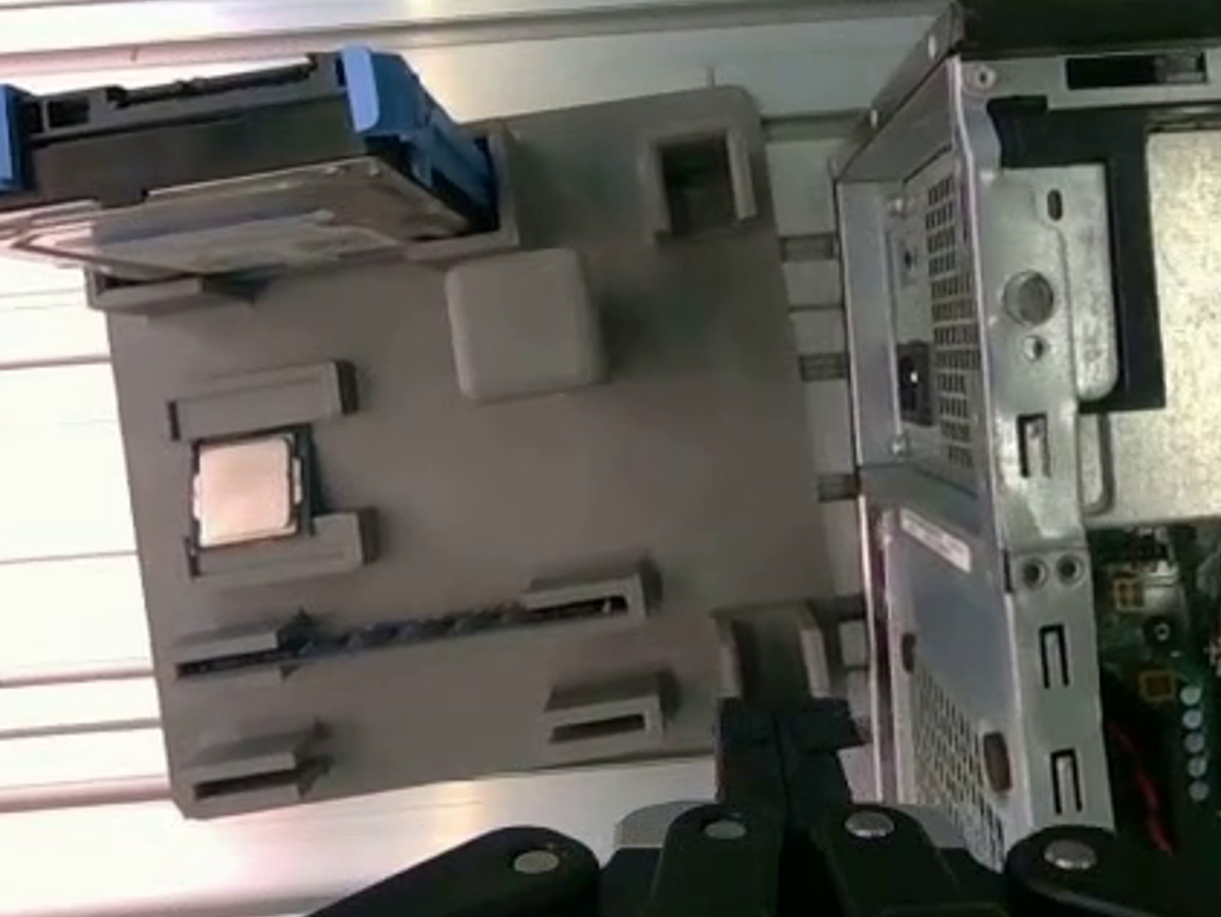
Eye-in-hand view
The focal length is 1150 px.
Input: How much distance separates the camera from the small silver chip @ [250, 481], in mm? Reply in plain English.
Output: Relative to the camera, the small silver chip @ [250, 481] sits at a depth of 357 millimeters.
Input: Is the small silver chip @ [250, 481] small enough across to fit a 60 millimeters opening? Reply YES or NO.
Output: YES
